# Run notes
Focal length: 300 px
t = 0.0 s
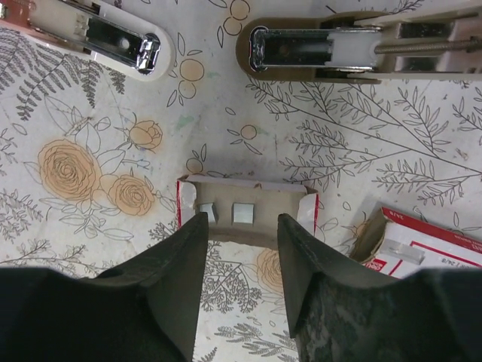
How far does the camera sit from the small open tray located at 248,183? Roughly 16.2 cm
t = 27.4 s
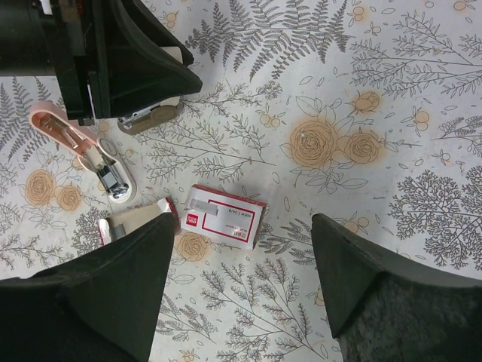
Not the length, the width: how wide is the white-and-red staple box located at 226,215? Roughly 4.3 cm
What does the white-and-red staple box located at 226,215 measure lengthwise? Roughly 6.7 cm
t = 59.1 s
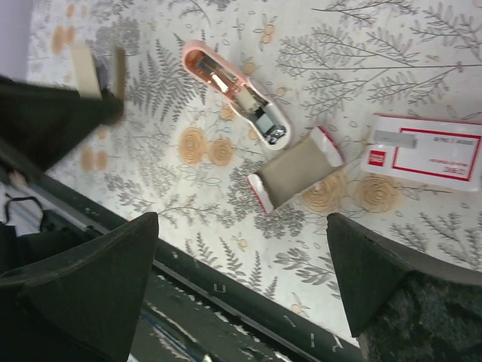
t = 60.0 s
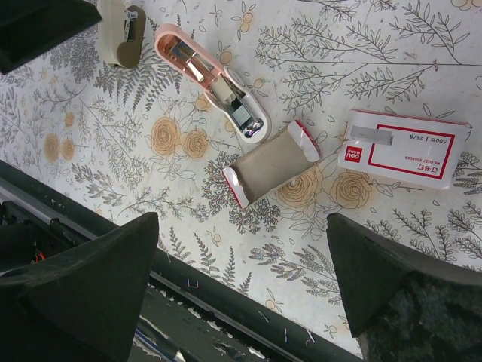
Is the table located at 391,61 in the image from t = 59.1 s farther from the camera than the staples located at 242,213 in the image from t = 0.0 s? Yes
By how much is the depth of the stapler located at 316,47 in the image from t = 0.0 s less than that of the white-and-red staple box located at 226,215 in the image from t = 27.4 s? 12.6 cm
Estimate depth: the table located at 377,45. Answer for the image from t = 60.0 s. Roughly 20.0 cm
